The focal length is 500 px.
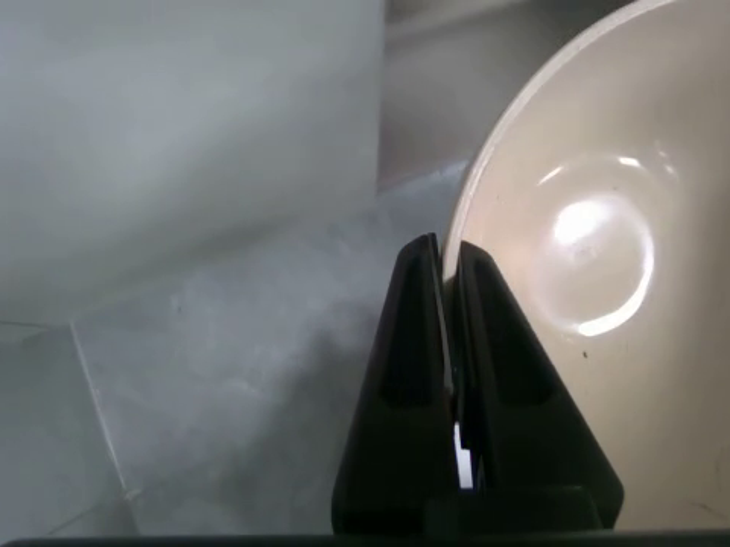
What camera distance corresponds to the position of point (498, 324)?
3.27 inches

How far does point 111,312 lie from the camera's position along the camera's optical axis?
0.674 m

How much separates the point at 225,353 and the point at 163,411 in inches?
4.23

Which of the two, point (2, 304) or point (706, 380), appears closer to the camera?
point (706, 380)

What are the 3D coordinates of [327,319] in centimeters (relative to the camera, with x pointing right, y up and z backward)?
(-5.0, -6.3, -68.4)

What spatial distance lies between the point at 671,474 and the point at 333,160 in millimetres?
357

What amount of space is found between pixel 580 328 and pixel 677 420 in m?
0.040

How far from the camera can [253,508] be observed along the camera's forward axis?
0.661 meters

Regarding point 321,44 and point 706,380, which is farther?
point 321,44

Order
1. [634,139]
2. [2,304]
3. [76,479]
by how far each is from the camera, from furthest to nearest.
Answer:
[76,479] → [2,304] → [634,139]

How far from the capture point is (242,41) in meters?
0.247

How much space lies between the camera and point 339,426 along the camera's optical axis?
2.214ft

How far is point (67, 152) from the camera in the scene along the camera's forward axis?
278 mm

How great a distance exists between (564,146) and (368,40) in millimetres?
182

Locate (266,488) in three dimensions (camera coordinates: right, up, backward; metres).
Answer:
(-0.129, -0.286, -0.663)

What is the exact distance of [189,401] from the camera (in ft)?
2.188

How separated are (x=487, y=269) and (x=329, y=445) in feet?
2.049

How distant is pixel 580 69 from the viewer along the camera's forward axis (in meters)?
0.115

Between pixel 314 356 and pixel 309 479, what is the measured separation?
164mm

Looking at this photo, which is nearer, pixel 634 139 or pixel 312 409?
pixel 634 139

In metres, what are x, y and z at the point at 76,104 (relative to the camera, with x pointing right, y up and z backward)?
(-0.135, 0.080, -0.245)

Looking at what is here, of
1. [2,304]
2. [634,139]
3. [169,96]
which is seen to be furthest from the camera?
[2,304]

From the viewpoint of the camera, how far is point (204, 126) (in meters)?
0.305
